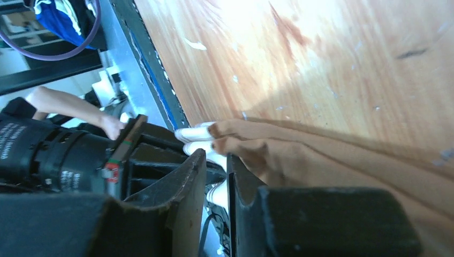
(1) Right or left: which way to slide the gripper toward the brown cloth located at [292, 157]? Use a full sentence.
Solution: To reach the brown cloth located at [292, 157], the hand has to go right.
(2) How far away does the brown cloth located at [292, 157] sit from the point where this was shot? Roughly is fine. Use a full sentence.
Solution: The range from the camera to the brown cloth located at [292, 157] is 116 mm.
